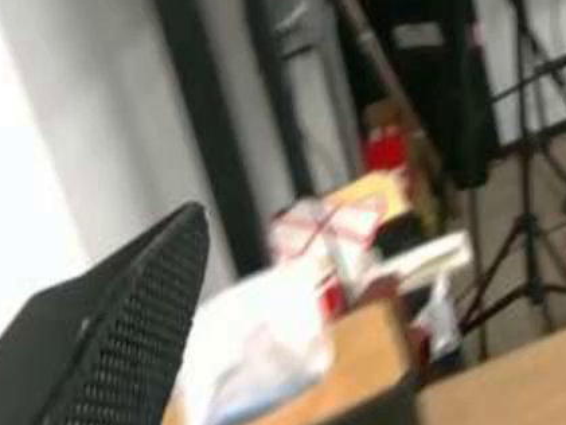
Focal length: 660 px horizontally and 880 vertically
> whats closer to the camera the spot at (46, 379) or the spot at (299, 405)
spot at (46, 379)
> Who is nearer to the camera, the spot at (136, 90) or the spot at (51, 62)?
spot at (51, 62)
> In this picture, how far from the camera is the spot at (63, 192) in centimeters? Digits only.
58.4
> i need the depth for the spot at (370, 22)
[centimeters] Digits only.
245.6
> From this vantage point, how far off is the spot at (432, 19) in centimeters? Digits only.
223.7
